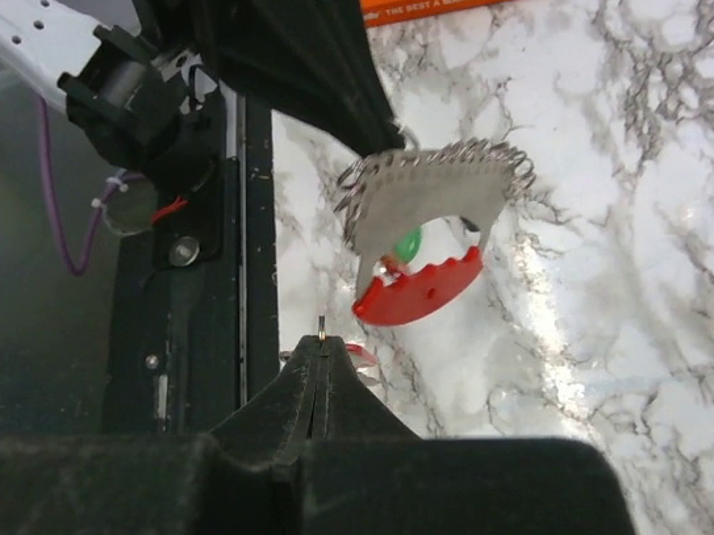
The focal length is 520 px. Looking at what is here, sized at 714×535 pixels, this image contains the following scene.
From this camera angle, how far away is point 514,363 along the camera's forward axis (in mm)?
344

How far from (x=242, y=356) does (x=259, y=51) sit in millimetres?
270

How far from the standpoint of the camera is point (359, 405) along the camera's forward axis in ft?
0.302

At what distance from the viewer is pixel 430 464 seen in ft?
0.106

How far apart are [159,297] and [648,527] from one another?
395mm

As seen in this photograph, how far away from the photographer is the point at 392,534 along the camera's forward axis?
1.17 inches

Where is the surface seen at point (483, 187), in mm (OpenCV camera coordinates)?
(59, -37, 243)

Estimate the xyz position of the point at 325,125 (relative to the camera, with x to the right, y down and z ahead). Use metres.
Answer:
(-0.013, -0.058, 0.211)

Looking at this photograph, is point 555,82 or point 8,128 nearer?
point 555,82

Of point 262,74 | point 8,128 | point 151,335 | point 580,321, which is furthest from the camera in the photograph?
point 8,128

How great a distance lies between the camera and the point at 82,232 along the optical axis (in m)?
0.520

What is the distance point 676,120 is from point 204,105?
1.401 ft

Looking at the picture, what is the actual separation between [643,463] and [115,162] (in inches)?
17.31

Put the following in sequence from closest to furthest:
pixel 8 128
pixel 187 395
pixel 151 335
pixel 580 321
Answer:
pixel 580 321, pixel 187 395, pixel 151 335, pixel 8 128

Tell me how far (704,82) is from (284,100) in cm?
34.6

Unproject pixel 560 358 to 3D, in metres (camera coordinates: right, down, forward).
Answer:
(0.133, 0.059, 0.337)

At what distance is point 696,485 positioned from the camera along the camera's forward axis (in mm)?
287

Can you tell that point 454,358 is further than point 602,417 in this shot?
Yes

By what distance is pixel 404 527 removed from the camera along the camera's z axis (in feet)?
0.098

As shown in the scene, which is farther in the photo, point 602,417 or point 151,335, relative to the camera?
point 151,335

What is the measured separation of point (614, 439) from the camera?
0.308 metres

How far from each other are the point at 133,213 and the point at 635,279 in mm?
445

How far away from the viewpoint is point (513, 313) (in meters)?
0.359
